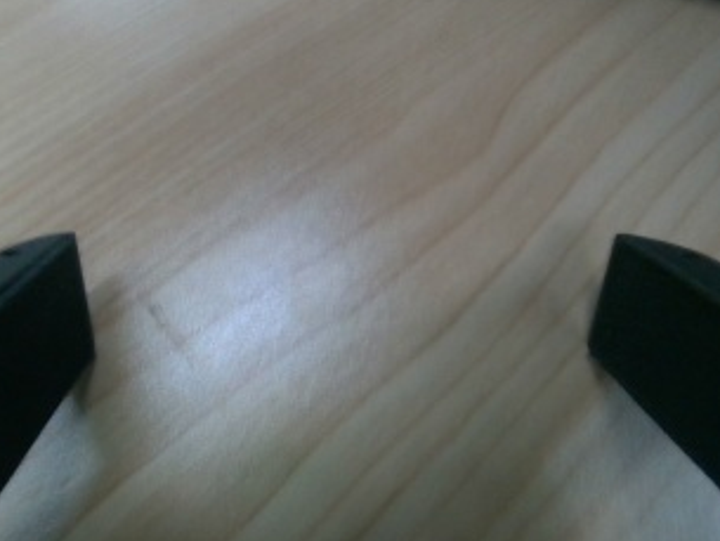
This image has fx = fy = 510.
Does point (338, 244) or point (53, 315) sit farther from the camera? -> point (338, 244)
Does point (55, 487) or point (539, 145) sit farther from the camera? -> point (539, 145)
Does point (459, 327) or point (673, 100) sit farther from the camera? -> point (673, 100)
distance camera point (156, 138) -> 107 millimeters
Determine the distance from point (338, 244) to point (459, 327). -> 28 millimeters
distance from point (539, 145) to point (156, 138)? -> 83 millimeters
